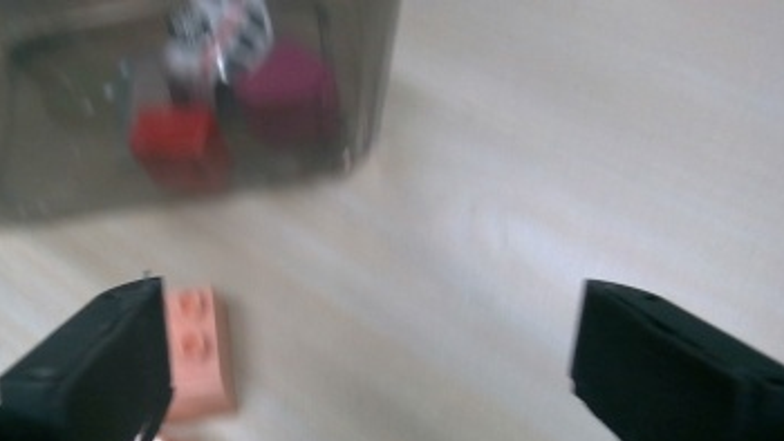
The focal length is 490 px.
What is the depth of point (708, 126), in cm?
21.2
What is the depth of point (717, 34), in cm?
22.8
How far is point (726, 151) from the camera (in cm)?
20.7
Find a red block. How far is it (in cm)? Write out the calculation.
Position in the image: (180, 146)
Endpoints: (131, 147), (227, 147)
Apparent size = 227 - 131 = 96 px
Actual size ≈ 3.7 cm
Distance from the camera = focal length · actual size / apparent size = 490 · 3.7 / 96 = 18.9 cm
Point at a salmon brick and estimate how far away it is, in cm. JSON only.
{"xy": [202, 350], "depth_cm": 17.4}
